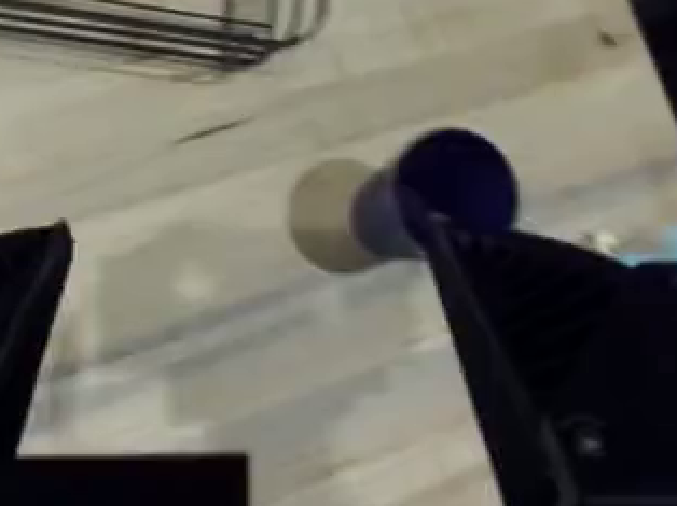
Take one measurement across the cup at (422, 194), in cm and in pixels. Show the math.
Actual size ~ 9.9 cm
Edges: (353, 217), (509, 167)
Size in the image = sqrt((509 - 353)**2 + (217 - 167)**2) = 164 px
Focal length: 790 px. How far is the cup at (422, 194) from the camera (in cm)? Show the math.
Distance from the camera = focal length * actual size / size in the image = 790 * 9.9 / 164 = 47.7 cm
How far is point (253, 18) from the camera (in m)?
0.541
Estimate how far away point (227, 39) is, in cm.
53.3
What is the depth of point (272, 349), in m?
0.499
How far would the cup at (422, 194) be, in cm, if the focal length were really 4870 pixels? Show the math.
Distance from the camera = focal length * actual size / size in the image = 4870 * 9.9 / 164 = 294.0 cm
